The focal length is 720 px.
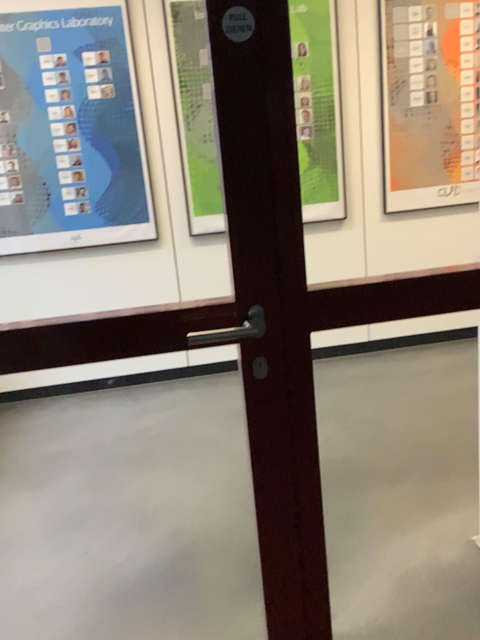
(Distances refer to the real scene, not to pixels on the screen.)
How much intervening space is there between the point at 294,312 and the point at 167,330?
0.26 meters

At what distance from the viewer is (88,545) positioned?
8.74 ft

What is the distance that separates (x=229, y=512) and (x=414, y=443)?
952 mm

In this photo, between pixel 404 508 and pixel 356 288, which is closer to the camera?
pixel 356 288

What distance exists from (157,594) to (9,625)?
461mm

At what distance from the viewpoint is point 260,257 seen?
4.72 ft

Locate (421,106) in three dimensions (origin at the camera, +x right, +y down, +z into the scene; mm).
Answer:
(1035, -1214, 4116)

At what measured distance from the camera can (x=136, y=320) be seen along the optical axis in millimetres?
1446

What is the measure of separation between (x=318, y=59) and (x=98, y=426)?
231cm

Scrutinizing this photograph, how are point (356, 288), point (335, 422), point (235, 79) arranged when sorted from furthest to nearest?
point (335, 422) → point (356, 288) → point (235, 79)

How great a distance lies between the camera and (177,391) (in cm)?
418

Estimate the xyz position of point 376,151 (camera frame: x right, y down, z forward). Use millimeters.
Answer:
(785, -965, 4143)

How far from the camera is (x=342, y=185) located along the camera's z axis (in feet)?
13.7

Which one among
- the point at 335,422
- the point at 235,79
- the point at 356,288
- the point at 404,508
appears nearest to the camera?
the point at 235,79

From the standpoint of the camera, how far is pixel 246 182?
139cm

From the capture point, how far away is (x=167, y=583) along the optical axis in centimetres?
240

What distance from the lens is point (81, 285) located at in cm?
405

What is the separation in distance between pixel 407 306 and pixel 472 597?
112 cm

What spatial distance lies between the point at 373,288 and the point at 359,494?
1554 mm

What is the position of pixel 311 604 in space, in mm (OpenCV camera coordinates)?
(166, 661, 1664)

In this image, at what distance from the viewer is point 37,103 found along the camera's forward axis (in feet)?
12.4

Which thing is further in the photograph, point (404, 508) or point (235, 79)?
point (404, 508)
